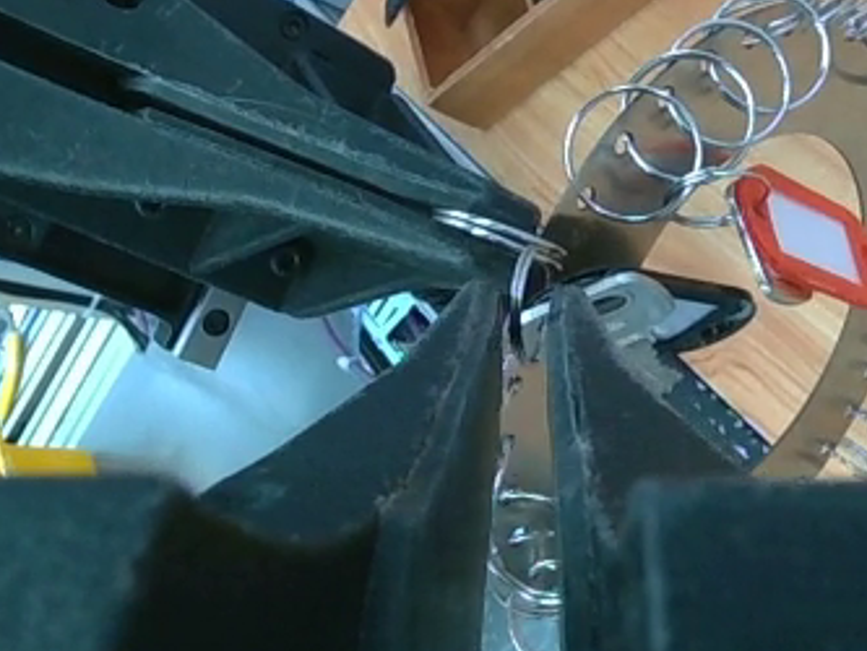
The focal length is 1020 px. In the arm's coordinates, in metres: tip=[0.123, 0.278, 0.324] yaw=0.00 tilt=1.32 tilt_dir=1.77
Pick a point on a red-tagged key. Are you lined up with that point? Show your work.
Red-tagged key: pixel (816, 248)
Where the gripper would land if lowered vertically: (664, 354)
Gap right in the picture ≈ 0.020 m
Gap up in the picture ≈ 0.021 m
Picture right, in the arm's axes = (cos(yaw), sin(yaw)) = (cos(0.00), sin(0.00)) = (1.000, 0.000)
Picture up, in the arm's axes = (-sin(yaw), cos(yaw)) = (0.000, 1.000)
Move = gap right × picture right + gap up × picture up = 0.020 × (1.000, 0.000) + 0.021 × (0.000, 1.000) = (0.020, 0.021) m
Target = tip + move = (0.123, 0.278) + (0.020, 0.021) = (0.143, 0.299) m
Length of the move = √(0.020² + 0.021²) = 0.029 m
Lined up (within 0.02 m)? 0.029 ≥ 0.02, so no
